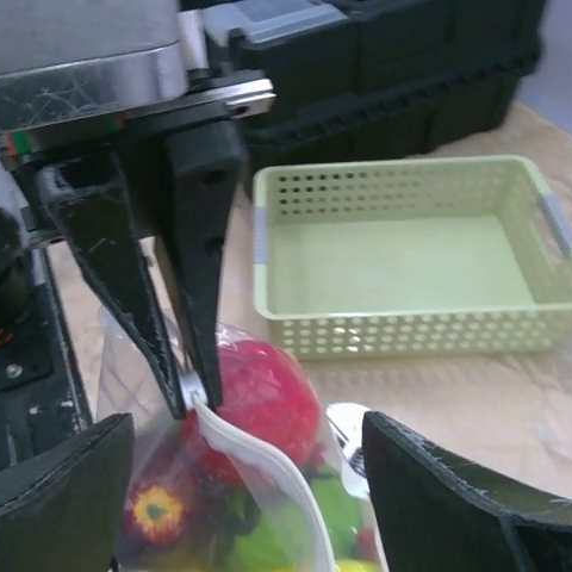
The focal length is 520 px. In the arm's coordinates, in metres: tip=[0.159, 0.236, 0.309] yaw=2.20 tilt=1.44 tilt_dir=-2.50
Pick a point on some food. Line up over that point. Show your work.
Food: pixel (269, 399)
Going straight down, the gripper lands at: (263, 519)
Offset right in the image ~ 0.005 m
Offset up in the image ~ 0.052 m
Image right, in the arm's axes = (cos(yaw), sin(yaw)) = (cos(2.20), sin(2.20)) = (-0.589, 0.808)
Image up, in the arm's axes = (-sin(yaw), cos(yaw)) = (-0.808, -0.589)
Move = offset right * image right + offset up * image up = 0.005 * (-0.589, 0.808) + 0.052 * (-0.808, -0.589) = (-0.045, -0.027) m
Goal = tip + move = (0.159, 0.236) + (-0.045, -0.027) = (0.114, 0.209) m
Distance to move = sqrt((-0.045)**2 + (-0.027)**2) = 0.052 m
Lined up before moving (within 0.02 m)? 0.052 >= 0.02, so no
